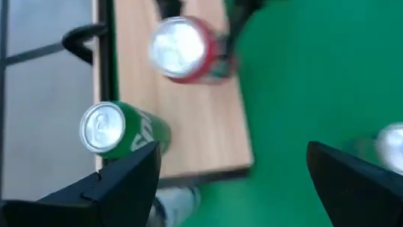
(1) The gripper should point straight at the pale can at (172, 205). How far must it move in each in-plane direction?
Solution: Needs 53 mm to the left and 129 mm down to point at the pale can at (172, 205).
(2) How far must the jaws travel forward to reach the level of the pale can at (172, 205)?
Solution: Close to 111 mm.
